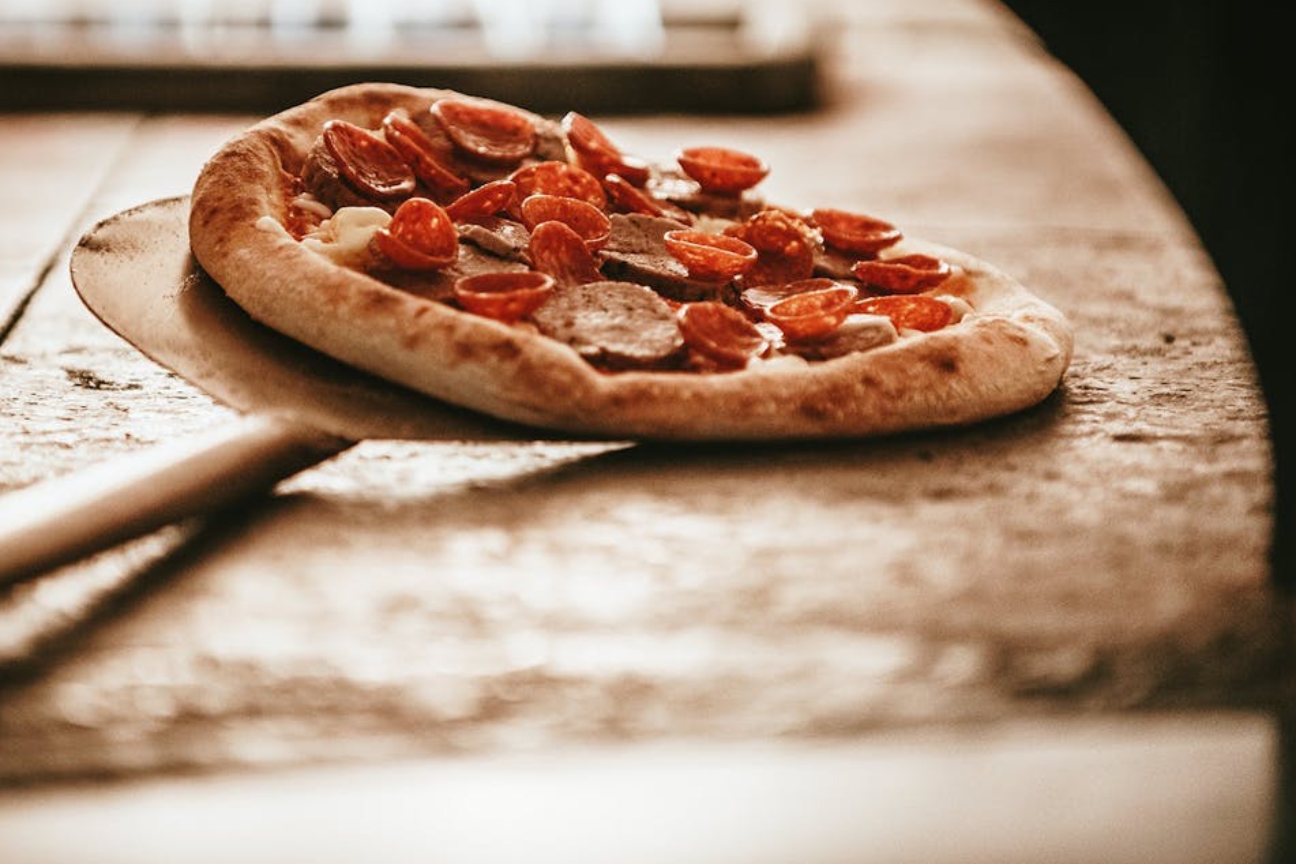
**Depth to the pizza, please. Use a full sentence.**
The pizza lies at roughly 809 mm from the camera.

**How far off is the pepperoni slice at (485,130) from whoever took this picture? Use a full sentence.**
From the look of it, the pepperoni slice at (485,130) is 906 mm from the camera.

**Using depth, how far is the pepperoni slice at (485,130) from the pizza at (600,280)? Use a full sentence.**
Between the pepperoni slice at (485,130) and the pizza at (600,280), the distance is 118 mm.

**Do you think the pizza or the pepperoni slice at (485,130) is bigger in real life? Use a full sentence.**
Measured along its longest side, the larger of the pizza and the pepperoni slice at (485,130) is the pizza.

